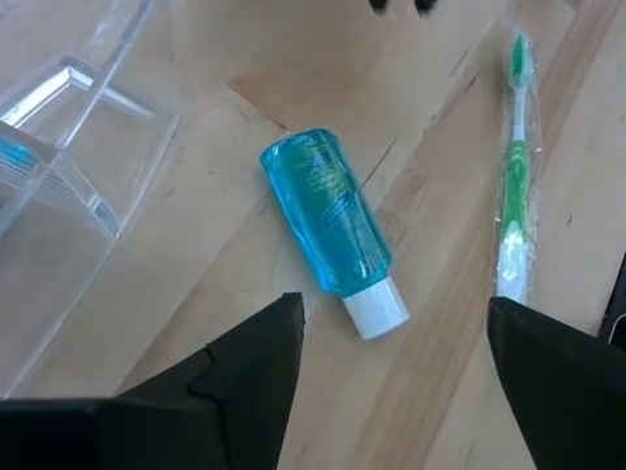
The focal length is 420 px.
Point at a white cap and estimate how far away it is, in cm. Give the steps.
Pixel: (376, 307)
Edge pixels: (354, 320), (399, 297)
Span in pixels = √((399 - 354)² + (320 - 297)²) = 51 px
Actual span ≈ 2.1 cm
Depth = focal length × actual span / span in pixels = 420 × 2.1 / 51 = 17.3 cm
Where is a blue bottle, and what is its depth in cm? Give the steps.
Pixel: (330, 217)
Edge pixels: (292, 136), (384, 332)
Span in pixels = √((384 - 292)² + (332 - 136)²) = 217 px
Actual span ≈ 8.8 cm
Depth = focal length × actual span / span in pixels = 420 × 8.8 / 217 = 17.0 cm
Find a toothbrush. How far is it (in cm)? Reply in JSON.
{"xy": [515, 236], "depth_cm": 21.2}
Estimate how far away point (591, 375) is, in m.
0.07
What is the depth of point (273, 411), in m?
0.08
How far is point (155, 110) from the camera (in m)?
0.18
